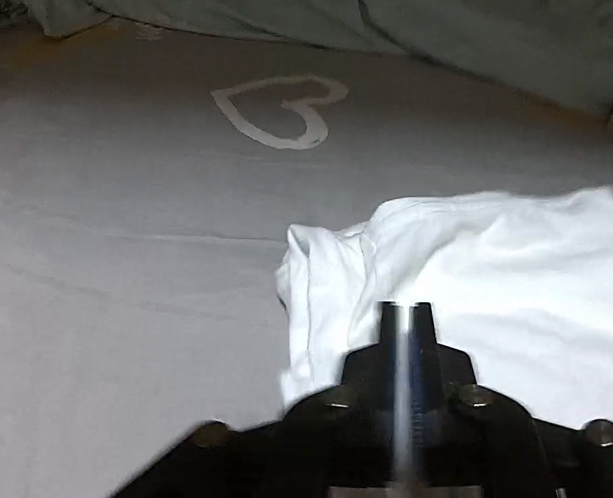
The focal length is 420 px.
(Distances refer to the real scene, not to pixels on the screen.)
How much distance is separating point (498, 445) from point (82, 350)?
0.152m

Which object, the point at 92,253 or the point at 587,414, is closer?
the point at 587,414

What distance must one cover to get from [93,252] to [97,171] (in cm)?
6.9

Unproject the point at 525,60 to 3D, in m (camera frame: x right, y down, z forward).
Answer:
(0.246, -0.218, 0.392)

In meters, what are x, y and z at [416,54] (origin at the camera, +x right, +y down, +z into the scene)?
(0.120, -0.225, 0.429)

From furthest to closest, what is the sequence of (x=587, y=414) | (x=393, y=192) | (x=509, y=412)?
(x=393, y=192), (x=587, y=414), (x=509, y=412)

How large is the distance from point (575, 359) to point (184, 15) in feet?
1.662

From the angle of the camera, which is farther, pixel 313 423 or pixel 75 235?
pixel 75 235

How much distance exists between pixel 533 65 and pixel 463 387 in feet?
1.491

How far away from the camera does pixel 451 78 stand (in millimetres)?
410

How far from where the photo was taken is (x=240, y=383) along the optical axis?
0.149 meters

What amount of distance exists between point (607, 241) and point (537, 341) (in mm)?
78

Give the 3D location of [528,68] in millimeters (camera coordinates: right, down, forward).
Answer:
(250, -209, 395)

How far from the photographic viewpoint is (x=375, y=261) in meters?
0.146

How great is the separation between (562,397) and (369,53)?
16.56 inches

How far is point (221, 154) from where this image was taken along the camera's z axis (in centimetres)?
26.1

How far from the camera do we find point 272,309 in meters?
0.175

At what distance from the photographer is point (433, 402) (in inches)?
3.07

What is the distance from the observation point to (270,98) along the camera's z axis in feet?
1.082

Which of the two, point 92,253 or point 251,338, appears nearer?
point 251,338

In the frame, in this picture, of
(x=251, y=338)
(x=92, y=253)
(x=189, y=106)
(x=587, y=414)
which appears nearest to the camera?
(x=587, y=414)

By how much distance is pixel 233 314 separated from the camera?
0.171 metres

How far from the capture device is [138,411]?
135 mm
